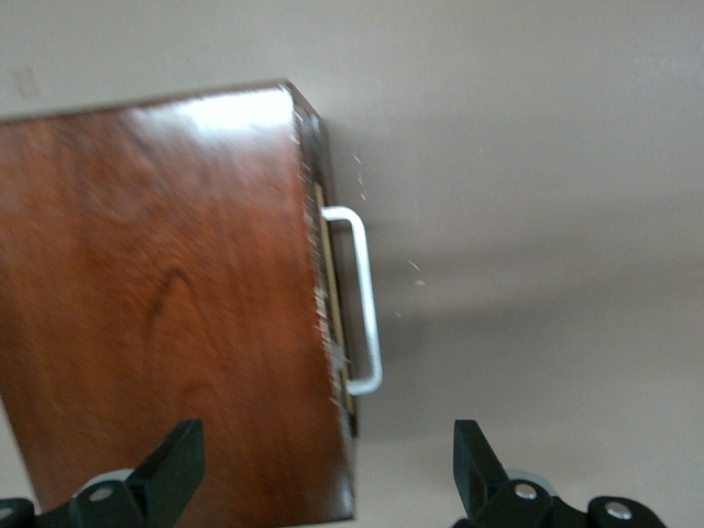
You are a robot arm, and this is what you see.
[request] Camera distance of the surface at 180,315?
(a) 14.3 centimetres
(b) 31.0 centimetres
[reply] b
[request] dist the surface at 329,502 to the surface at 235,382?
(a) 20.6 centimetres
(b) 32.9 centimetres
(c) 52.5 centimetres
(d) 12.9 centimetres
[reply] d
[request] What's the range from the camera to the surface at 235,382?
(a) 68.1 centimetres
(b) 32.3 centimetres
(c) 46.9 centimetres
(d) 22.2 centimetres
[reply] b
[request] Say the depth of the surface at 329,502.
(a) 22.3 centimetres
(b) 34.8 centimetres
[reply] b
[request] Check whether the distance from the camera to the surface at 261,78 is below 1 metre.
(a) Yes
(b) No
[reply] a
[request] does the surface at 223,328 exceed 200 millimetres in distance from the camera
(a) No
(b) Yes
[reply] b
